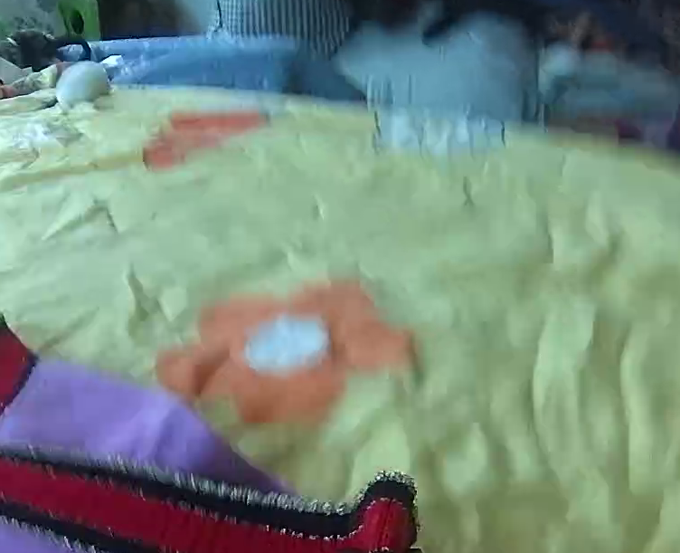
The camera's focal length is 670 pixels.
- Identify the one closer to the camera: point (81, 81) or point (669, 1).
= point (81, 81)
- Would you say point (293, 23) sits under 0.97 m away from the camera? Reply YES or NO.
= NO
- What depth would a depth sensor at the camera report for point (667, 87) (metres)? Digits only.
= 1.690
